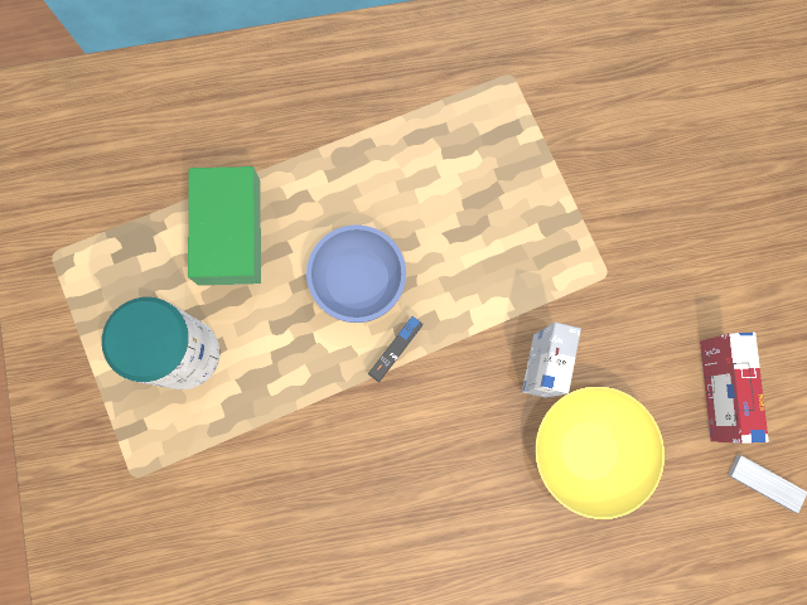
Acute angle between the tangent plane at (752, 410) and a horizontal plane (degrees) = 0°
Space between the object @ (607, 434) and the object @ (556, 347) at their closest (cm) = 0.5 cm
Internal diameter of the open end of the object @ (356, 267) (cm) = 8.2 cm
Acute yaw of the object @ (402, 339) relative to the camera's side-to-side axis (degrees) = 53°
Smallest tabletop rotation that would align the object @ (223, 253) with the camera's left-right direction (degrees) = 88°
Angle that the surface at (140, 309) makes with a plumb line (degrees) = 89°
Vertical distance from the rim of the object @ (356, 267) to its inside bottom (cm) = 2.3 cm
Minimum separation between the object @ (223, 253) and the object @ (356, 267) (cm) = 4.5 cm
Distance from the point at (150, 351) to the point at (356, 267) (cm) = 21.4 cm
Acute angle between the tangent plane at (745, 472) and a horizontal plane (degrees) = 0°
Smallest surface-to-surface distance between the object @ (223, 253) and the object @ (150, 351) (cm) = 3.2 cm
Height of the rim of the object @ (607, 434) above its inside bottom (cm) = 3.1 cm
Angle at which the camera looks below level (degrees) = 80°
